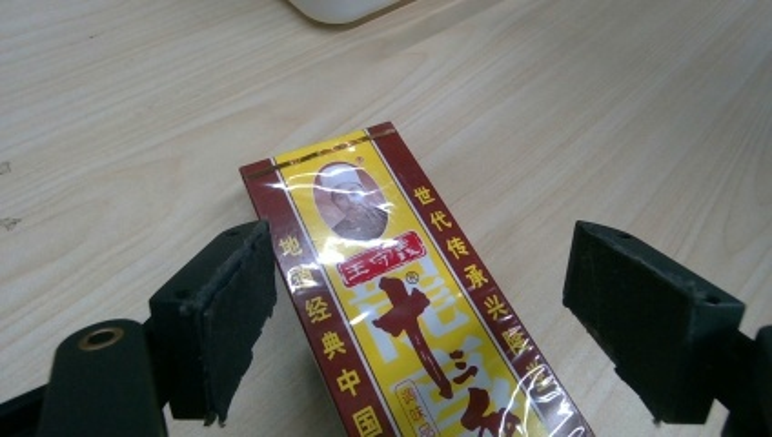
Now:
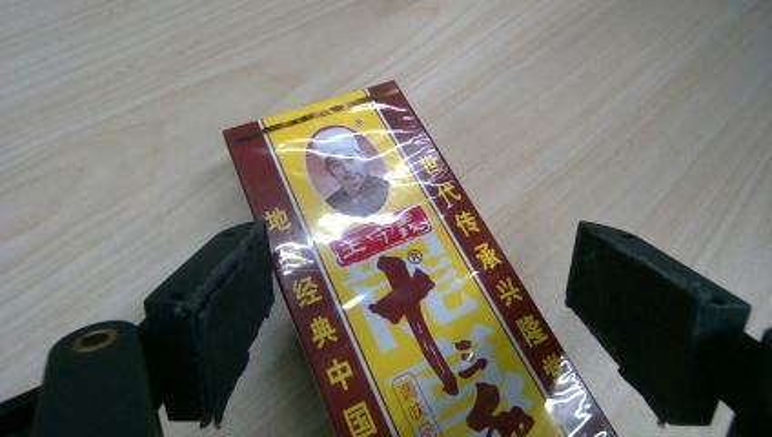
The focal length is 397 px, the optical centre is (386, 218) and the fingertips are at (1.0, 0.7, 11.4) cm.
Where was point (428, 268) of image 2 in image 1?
[424, 287]
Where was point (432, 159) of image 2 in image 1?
[425, 191]
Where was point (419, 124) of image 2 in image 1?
[412, 160]
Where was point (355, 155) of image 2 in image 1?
[358, 189]
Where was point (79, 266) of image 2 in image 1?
[105, 291]
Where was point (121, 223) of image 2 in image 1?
[143, 250]
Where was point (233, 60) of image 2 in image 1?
[243, 102]
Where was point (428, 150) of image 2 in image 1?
[421, 182]
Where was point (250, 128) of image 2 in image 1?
[263, 165]
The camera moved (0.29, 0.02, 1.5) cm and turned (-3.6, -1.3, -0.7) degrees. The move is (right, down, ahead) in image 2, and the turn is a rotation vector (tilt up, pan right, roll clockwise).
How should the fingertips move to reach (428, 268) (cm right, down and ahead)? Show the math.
In image 1: (424, 287)
Lens distortion: small
With the camera's turn undone = (424, 287) rotated by (3.6, 1.3, 0.7) degrees = (432, 262)
Shift in y = 262 − 268 = -6 px, too small to triangulate
Depth ≈ 10.6 cm
Right of the camera = (x − centre x) × depth ÷ focal length = (428 − 386) × 10.6 ÷ 397 = 1.1 cm
Down from the camera = (y − centre y) × depth ÷ focal length = (268 − 218) × 10.6 ÷ 397 = 1.3 cm
From the fingertips = (right, down, depth) − fingertips = (1.1, 1.3, 10.6) − (1.0, 0.7, 11.4) = (0.1, 0.6, -0.8) cm
If I closed now, would that point be between the fingertips? yes
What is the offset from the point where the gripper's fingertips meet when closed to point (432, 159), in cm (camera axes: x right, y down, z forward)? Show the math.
In image 1: (425, 191)
Lens distortion: small
With the camera's turn undone = (425, 191) rotated by (3.6, 1.3, 0.7) degrees = (435, 166)
Shift in y = 166 − 159 = 7 px, too small to triangulate
Depth ≈ 12.1 cm
Right of the camera = (x − centre x) × depth ÷ focal length = (432 − 386) × 12.1 ÷ 397 = 1.4 cm
Down from the camera = (y − centre y) × depth ÷ focal length = (159 − 218) × 12.1 ÷ 397 = -1.8 cm
From the fingertips = (right, down, depth) − fingertips = (1.4, -1.8, 12.1) − (1.0, 0.7, 11.4) = (0.4, -2.5, 0.7) cm
If I closed now, would that point be between the fingertips? no
